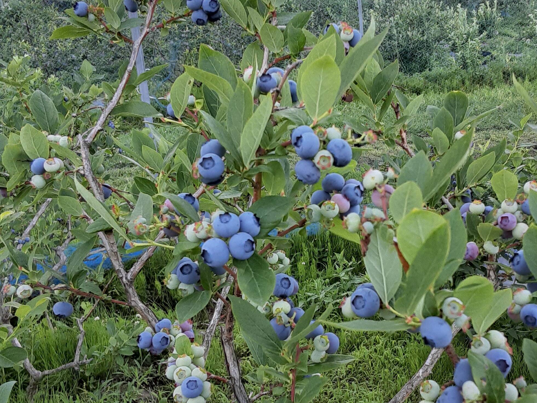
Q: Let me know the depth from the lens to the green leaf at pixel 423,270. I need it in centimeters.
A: About 43.1 cm.
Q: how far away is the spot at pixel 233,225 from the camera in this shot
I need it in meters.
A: About 0.467 m.
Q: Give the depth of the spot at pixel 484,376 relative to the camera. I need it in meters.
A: About 0.450 m.
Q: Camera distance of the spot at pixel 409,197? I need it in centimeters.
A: About 44.8 cm.
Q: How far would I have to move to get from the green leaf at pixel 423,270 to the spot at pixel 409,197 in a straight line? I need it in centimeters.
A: About 4.4 cm.
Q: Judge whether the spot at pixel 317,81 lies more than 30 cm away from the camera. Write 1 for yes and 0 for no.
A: 1
